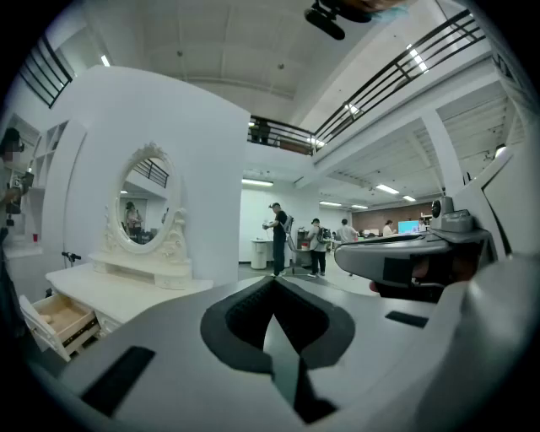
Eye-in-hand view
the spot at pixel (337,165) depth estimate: 2.27 meters.
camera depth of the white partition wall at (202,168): 0.73 meters.
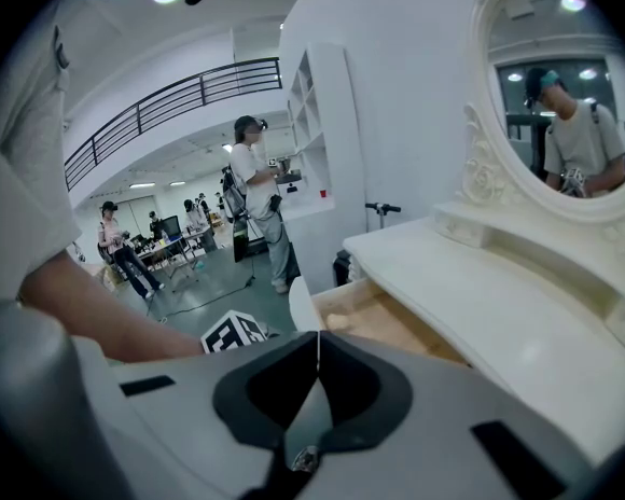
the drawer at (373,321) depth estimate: 0.40 meters.
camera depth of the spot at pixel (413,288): 0.29 meters.
